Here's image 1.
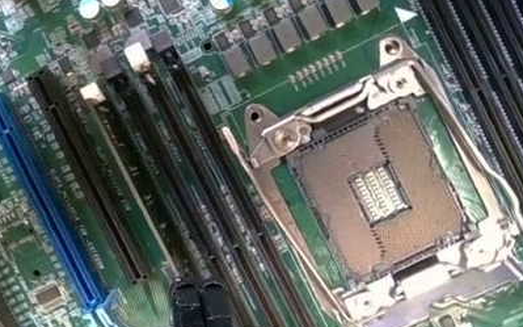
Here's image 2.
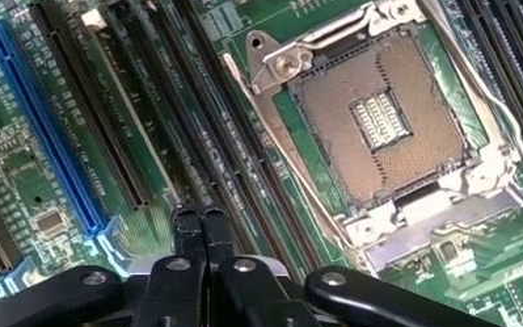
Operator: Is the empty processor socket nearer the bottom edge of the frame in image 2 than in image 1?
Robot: no
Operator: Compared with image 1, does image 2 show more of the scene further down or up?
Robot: down
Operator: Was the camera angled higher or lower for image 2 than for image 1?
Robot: lower
